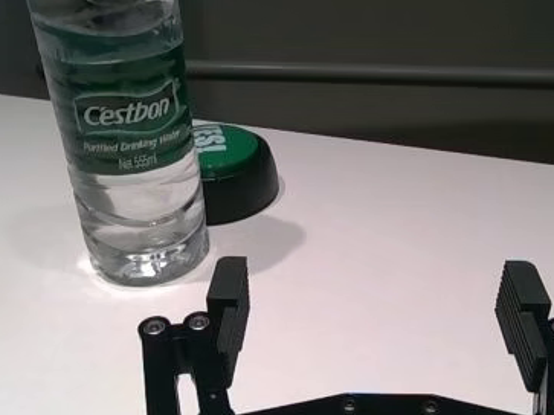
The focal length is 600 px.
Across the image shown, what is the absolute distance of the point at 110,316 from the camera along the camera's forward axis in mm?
301

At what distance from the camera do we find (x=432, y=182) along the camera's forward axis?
1.312 ft

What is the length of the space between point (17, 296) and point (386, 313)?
0.19 meters

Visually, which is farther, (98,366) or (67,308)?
(67,308)

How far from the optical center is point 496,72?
0.67 metres

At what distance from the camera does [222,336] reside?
14.7 cm

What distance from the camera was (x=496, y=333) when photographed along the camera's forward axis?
273mm

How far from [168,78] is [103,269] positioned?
0.11 meters

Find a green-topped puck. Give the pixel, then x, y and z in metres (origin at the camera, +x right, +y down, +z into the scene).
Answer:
(229, 162), at (-0.028, -0.028, 0.373)

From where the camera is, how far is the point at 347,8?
0.84 metres

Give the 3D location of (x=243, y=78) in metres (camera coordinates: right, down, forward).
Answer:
(-0.040, -0.157, 0.738)

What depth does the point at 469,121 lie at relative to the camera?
89.2 centimetres

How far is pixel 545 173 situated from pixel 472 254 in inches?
4.68

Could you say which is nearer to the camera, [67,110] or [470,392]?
[470,392]

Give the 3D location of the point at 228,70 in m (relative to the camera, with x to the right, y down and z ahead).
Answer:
(-0.057, -0.164, 0.728)

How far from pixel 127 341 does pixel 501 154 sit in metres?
0.76

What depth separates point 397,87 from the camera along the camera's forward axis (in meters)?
0.89

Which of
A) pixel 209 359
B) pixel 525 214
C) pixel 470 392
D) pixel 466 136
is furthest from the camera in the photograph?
pixel 466 136
